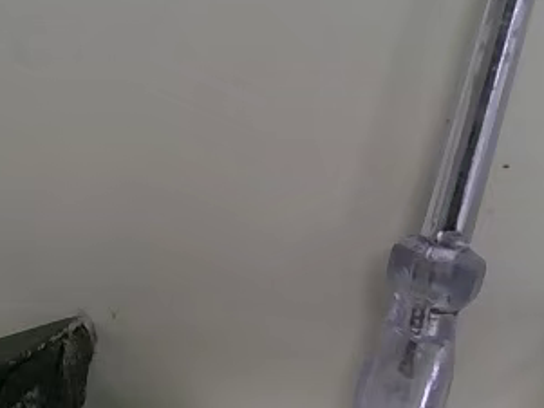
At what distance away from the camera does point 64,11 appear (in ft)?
0.302

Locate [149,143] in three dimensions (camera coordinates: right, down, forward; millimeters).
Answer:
(-16, -8, 95)

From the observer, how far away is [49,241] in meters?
0.096

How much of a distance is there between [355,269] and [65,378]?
0.135 feet

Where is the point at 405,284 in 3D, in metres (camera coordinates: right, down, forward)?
(0.019, 0.011, 0.098)

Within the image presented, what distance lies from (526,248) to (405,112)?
0.025 meters

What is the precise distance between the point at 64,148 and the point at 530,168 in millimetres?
62

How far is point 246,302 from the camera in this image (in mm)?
98

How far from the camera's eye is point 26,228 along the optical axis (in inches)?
3.77

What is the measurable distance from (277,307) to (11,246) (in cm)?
3.7

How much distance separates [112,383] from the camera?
9.9cm

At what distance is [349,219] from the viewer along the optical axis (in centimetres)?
9.7

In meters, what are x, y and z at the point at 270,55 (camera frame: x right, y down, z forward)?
(0.000, -0.019, 0.094)

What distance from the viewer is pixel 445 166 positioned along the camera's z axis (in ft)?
0.314

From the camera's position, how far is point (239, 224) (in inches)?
3.81

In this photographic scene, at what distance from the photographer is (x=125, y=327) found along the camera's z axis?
0.322 feet

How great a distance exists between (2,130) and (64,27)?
0.62 inches

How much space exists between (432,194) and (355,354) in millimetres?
25
